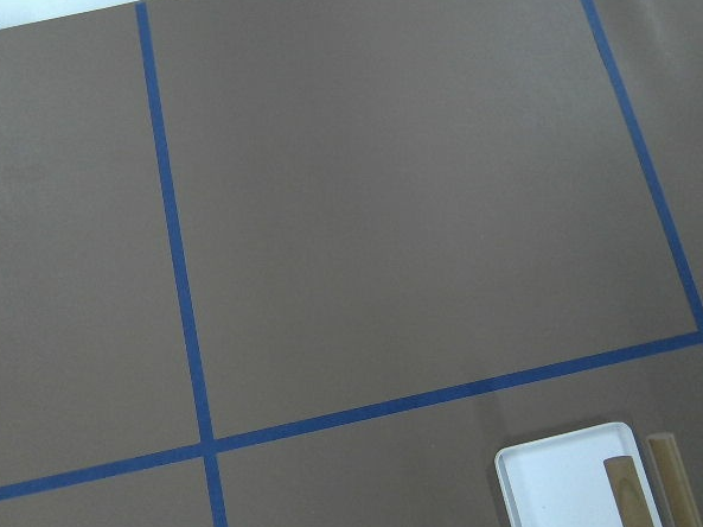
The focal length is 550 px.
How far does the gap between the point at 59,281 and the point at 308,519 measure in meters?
0.276

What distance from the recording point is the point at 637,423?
0.427 meters

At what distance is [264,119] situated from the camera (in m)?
0.485

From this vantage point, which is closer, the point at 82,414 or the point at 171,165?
the point at 82,414

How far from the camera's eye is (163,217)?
0.464 meters

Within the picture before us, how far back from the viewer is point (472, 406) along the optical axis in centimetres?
42.9

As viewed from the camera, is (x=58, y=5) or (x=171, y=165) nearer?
(x=171, y=165)

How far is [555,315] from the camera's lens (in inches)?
17.56

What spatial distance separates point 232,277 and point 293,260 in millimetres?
51

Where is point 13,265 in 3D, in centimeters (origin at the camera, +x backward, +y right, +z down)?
(-45.4, -28.1, 0.1)

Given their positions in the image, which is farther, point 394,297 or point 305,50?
point 305,50

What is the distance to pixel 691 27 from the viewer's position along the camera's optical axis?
0.506 meters

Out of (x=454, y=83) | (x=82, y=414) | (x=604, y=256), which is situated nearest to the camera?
(x=82, y=414)

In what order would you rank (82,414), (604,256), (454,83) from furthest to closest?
(454,83)
(604,256)
(82,414)

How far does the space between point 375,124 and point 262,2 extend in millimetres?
159

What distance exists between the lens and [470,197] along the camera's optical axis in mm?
469

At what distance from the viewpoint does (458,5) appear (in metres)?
0.511

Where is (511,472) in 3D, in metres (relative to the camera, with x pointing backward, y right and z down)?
(-0.416, 0.121, 0.158)

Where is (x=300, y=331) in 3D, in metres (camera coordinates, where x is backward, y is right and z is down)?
(-0.443, -0.041, 0.055)

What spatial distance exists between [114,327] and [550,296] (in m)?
0.354

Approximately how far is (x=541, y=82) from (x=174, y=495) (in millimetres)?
459

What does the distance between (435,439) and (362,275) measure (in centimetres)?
14.0

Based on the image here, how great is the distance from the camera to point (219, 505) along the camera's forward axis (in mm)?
412
